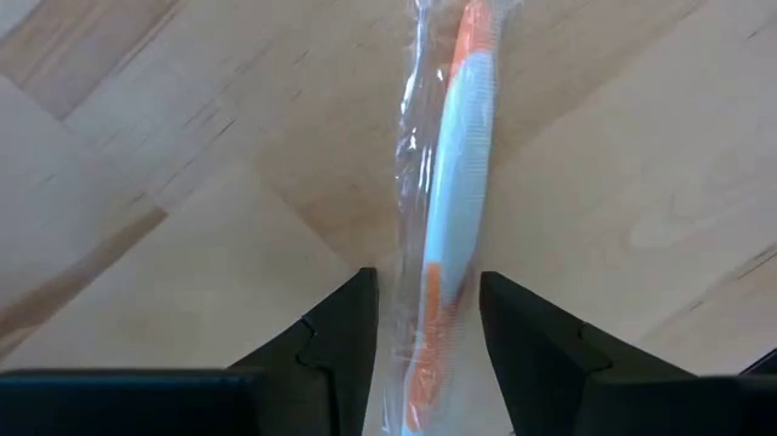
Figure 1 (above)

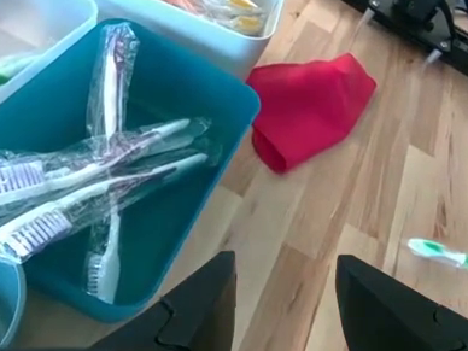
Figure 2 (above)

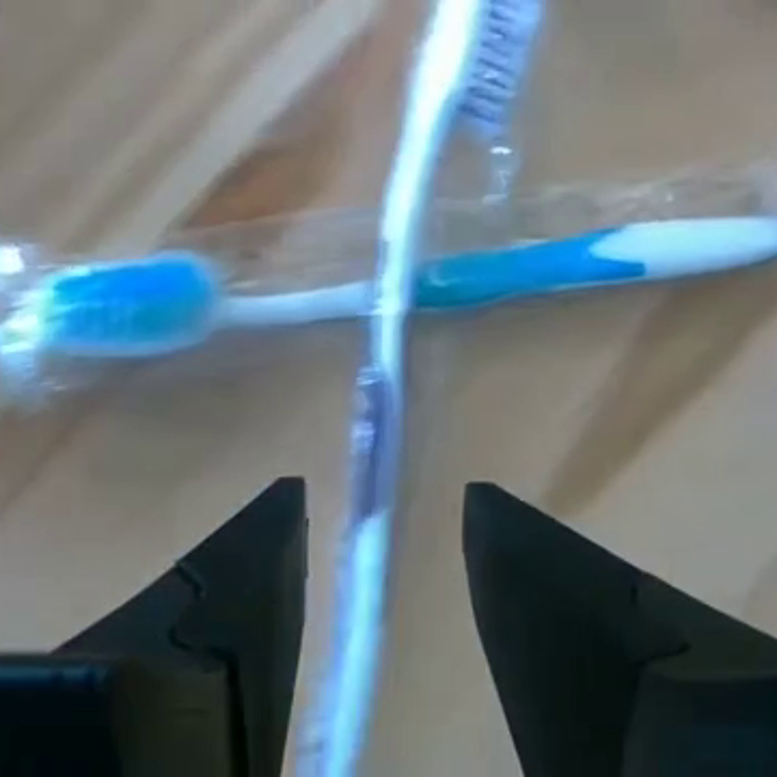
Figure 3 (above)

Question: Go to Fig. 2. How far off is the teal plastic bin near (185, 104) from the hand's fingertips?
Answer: The gap is 23.7 cm.

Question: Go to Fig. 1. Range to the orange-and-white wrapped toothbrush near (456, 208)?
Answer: 10.1 cm.

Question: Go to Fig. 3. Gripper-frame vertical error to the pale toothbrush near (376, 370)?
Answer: Estimate: 1.0 cm up.

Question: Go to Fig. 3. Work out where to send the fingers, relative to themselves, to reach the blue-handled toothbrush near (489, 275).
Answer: The blue-handled toothbrush near (489, 275) is 2.5 cm right, 2.9 cm up and 4.9 cm forward.

